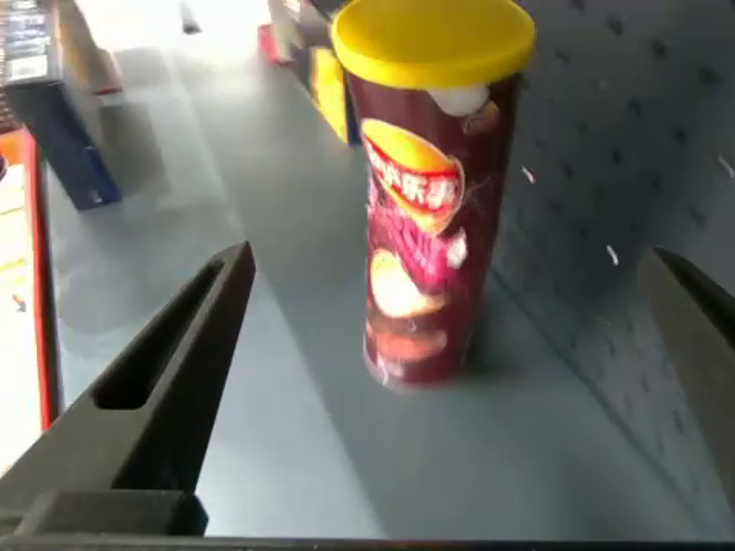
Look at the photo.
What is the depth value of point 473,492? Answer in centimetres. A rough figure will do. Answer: The camera is 28 centimetres from point 473,492.
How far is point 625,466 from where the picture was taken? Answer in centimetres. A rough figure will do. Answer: 28 centimetres, roughly.
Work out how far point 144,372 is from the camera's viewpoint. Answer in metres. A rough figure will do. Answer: Around 0.09 metres.
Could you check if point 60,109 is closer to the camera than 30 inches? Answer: Yes
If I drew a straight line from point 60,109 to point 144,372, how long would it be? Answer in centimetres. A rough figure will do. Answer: About 36 centimetres.
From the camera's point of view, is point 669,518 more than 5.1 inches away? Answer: Yes
